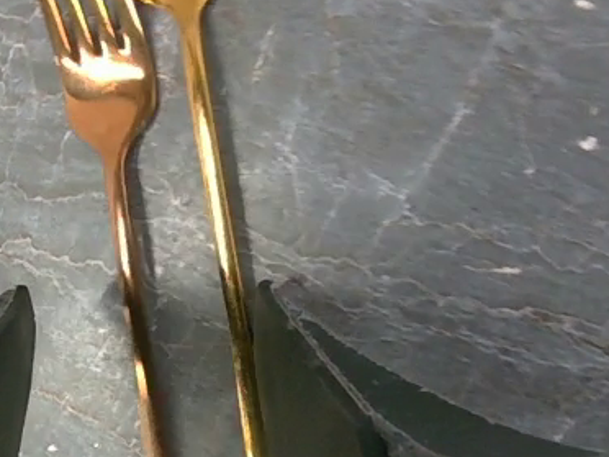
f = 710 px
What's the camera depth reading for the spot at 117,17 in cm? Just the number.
15.9
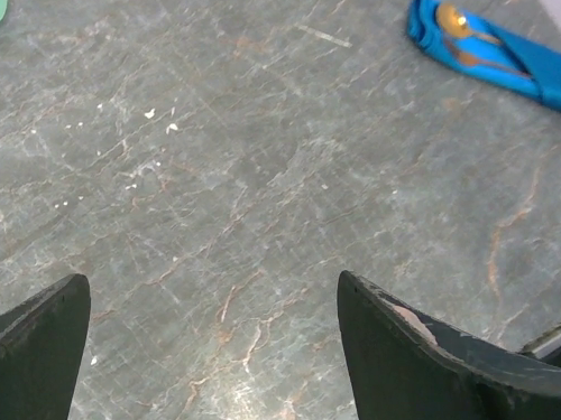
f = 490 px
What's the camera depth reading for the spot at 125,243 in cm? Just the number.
39.6
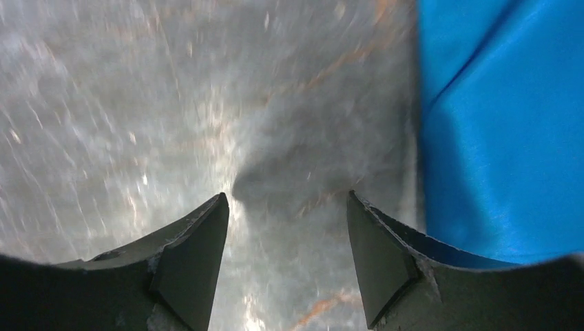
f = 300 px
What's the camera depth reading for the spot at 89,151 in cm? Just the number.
16.5
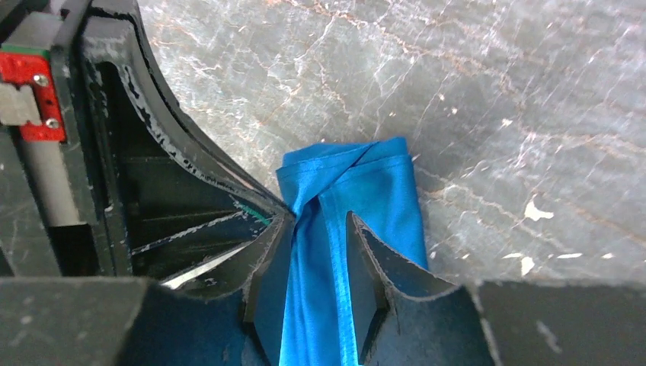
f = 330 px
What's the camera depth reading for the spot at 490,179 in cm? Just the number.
16.5
